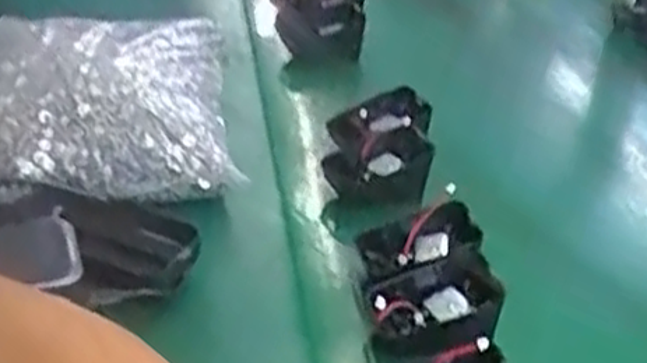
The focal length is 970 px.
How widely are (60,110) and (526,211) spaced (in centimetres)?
52.6

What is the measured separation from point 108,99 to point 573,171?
45.6 centimetres

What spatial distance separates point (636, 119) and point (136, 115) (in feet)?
1.341

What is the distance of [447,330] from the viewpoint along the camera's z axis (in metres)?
0.513

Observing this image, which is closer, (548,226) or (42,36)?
(42,36)

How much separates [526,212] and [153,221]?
0.511m

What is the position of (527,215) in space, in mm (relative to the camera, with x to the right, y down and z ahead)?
(206, 35, 969)

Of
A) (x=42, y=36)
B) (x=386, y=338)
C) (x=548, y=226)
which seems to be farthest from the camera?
(x=548, y=226)

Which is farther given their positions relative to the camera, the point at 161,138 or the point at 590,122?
the point at 590,122

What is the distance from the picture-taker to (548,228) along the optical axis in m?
0.949

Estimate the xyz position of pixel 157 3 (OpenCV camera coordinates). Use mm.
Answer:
(-168, -180, 989)

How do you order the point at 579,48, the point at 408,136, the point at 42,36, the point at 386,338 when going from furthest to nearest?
the point at 579,48 → the point at 42,36 → the point at 408,136 → the point at 386,338

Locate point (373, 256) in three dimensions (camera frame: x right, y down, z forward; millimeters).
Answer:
(29, 43, 560)

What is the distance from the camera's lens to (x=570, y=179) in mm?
890

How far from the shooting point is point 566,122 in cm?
86.7

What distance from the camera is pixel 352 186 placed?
2.112 ft

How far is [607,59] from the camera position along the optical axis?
81.2cm

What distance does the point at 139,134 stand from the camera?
0.587 meters

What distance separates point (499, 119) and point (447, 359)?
1.737 ft

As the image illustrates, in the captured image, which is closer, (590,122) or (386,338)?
(386,338)

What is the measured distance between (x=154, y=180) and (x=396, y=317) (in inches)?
6.70

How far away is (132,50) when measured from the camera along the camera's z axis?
75.8 centimetres

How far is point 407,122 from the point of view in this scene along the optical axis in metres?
0.652
